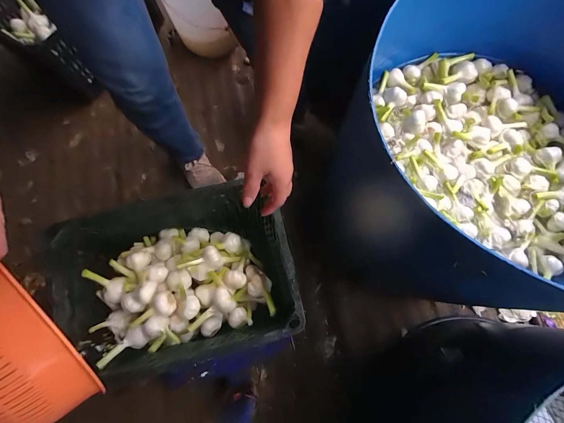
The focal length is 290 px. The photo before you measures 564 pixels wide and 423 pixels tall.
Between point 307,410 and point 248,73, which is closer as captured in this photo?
point 307,410

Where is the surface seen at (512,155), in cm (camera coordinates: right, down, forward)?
(50.4, -12.3, 62.6)

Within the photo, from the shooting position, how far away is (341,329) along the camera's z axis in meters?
0.785

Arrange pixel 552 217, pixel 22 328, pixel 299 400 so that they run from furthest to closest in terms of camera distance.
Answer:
pixel 299 400
pixel 552 217
pixel 22 328

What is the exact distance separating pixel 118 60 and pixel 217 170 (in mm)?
469

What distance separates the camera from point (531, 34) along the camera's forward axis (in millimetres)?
623

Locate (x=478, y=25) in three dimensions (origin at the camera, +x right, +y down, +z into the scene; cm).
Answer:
(46.3, -43.8, 67.4)

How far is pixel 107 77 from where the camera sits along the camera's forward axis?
18.15 inches

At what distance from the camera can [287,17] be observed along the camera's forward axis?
26.6cm

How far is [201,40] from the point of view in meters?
1.033

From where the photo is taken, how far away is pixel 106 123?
38.36 inches

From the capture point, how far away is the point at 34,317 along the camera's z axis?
0.758 feet

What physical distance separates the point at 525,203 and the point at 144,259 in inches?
31.78

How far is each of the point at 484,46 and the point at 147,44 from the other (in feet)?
2.473

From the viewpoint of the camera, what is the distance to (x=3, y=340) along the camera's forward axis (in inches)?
8.72

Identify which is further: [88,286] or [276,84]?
[88,286]

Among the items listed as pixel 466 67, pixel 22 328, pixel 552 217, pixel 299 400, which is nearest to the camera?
pixel 22 328

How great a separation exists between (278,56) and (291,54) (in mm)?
12

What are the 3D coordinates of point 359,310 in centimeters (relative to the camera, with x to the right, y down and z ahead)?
(21.0, 27.0, 78.1)

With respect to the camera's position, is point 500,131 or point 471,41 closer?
point 500,131

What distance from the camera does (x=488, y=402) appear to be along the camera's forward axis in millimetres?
397

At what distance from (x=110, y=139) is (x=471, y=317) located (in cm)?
123.3

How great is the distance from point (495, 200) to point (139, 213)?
37.01 inches
